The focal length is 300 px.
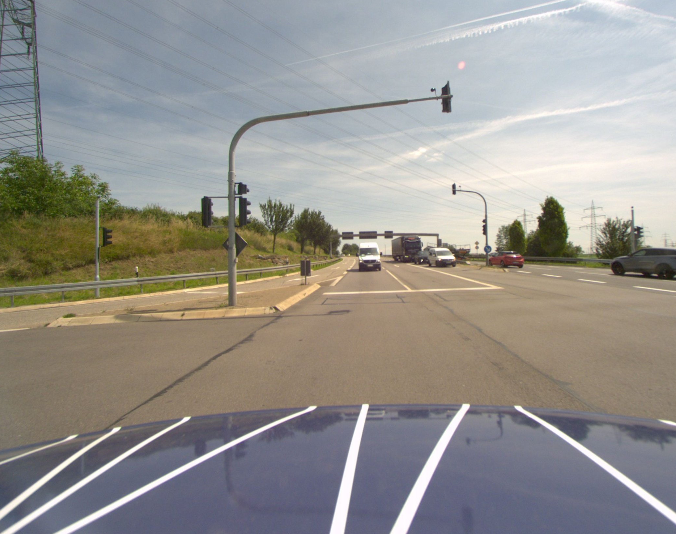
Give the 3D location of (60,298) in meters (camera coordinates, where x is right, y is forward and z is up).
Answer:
(-11.88, 14.20, -1.34)

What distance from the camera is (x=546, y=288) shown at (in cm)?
1162

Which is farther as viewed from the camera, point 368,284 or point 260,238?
point 260,238

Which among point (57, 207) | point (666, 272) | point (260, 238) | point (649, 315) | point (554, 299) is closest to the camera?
point (649, 315)

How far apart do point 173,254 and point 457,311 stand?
19904 mm

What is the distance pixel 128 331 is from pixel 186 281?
9888mm

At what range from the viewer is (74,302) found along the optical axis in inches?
541

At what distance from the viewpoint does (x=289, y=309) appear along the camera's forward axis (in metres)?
9.26

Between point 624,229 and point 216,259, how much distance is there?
40759mm

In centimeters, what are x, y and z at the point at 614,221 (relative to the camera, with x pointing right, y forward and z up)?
(2990, 2909, 489)

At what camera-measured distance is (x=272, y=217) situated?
102 ft

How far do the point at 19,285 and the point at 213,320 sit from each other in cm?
1385

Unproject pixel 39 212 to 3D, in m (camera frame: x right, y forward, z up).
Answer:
(-18.23, 20.16, 3.42)

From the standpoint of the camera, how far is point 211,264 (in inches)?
901

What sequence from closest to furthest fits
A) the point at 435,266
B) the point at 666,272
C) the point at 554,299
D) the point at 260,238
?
the point at 554,299 → the point at 666,272 → the point at 435,266 → the point at 260,238

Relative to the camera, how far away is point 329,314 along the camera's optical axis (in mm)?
8499

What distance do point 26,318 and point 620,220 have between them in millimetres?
45742

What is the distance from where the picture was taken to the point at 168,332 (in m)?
7.38

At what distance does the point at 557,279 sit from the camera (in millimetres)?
14875

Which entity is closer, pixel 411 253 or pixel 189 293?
pixel 189 293

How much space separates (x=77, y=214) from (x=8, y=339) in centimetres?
1865

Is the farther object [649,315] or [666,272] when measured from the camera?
[666,272]

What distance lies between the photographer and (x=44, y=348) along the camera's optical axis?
6491 millimetres
